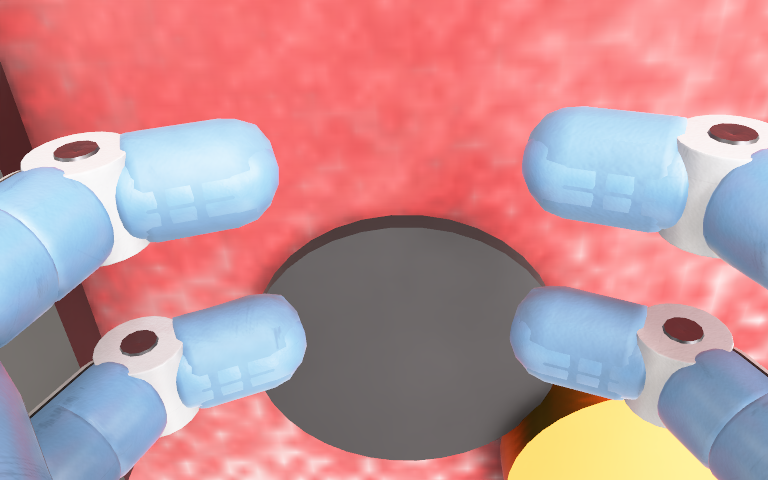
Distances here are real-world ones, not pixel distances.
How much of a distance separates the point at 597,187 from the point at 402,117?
0.064 metres

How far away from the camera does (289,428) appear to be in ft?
0.695

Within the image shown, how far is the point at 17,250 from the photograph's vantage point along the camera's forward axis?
8.6 cm

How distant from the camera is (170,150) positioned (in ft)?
0.335

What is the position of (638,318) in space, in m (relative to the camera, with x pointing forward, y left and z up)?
(0.118, -0.045, -0.014)

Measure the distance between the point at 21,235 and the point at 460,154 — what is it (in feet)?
0.326

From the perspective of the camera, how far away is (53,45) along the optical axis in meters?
0.147

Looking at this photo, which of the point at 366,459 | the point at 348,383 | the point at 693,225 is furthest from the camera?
the point at 366,459

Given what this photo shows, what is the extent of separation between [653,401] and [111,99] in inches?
5.14

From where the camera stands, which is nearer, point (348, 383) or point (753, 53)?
point (753, 53)

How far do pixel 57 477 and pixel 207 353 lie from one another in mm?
31

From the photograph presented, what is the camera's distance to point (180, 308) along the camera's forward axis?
0.612ft

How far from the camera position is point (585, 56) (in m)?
0.146

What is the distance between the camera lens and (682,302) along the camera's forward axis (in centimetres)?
18.1

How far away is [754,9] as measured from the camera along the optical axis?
14.0 centimetres

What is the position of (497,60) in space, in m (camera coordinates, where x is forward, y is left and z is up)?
(0.147, -0.025, 0.039)

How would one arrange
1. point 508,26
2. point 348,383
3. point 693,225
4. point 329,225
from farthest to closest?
point 348,383, point 329,225, point 508,26, point 693,225

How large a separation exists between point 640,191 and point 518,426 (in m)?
0.119

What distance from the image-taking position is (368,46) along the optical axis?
14.6 cm

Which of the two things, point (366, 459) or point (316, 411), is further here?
point (366, 459)

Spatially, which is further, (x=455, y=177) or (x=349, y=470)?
(x=349, y=470)

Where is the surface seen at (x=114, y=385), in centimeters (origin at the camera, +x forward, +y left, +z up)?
(11.2, 4.5, -2.4)

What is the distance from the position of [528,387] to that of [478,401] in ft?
0.049
